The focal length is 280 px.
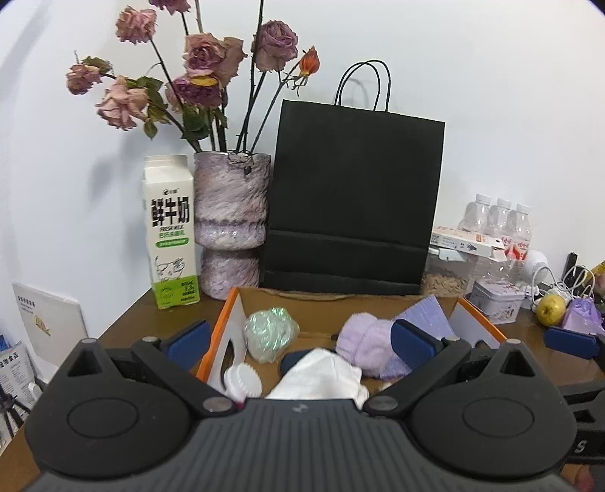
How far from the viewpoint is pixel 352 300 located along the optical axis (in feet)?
1.194

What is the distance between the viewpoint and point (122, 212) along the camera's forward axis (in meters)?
0.532

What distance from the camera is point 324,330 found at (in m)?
0.378

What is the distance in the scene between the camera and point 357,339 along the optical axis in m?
0.273

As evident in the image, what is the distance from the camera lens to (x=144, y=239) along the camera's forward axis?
1.802 feet

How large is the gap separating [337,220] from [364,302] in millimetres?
128

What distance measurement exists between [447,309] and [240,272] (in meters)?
0.331

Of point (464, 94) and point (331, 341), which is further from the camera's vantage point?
point (464, 94)

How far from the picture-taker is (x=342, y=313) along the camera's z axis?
370mm

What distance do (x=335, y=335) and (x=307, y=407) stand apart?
333 mm

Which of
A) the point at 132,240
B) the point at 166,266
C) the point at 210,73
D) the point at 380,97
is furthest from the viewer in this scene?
the point at 132,240

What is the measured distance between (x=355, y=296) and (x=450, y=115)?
1.327 ft

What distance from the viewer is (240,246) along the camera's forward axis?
41.8 cm

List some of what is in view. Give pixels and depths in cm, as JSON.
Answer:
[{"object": "bench", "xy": [159, 322], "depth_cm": 36.9}]

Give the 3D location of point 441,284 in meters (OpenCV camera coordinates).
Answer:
(0.244, 0.056, 0.448)

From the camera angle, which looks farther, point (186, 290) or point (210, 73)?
point (186, 290)

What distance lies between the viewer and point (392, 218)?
40.6 cm

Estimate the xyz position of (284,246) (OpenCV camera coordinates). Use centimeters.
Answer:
(-2.5, -0.9, 43.0)
